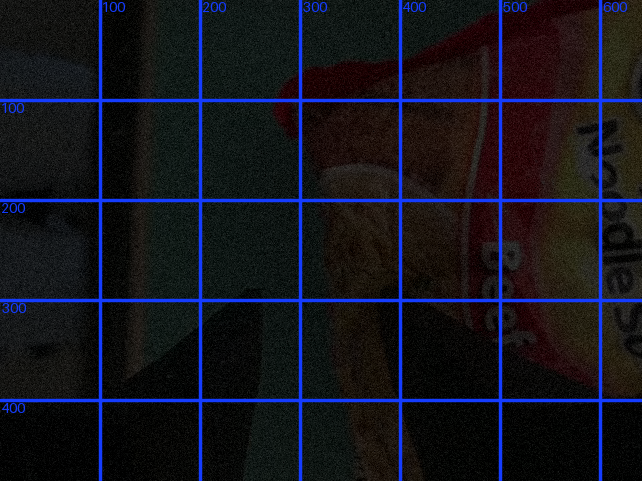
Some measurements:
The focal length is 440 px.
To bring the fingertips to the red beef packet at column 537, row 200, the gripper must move 1.8 in to the right, 1.2 in up and 0.0 in forward.
